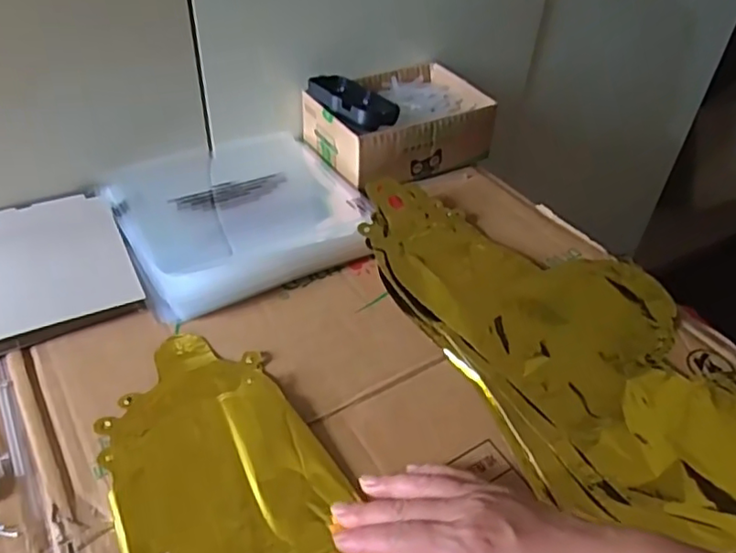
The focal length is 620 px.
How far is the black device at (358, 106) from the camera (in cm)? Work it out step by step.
Edge pixels: (310, 78), (393, 125)
True size ≈ 10.1 cm
Apparent size = √((393 - 310)² + (125 - 78)²) = 95 px
Distance = focal length · true size / apparent size = 620 · 10.1 / 95 = 65.9 cm
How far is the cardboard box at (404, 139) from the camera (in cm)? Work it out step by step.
Edge pixels: (309, 145), (496, 102)
True size ≈ 21.7 cm
Apparent size = √((496 - 309)² + (145 - 102)²) = 192 px
Distance = focal length · true size / apparent size = 620 · 21.7 / 192 = 70.1 cm
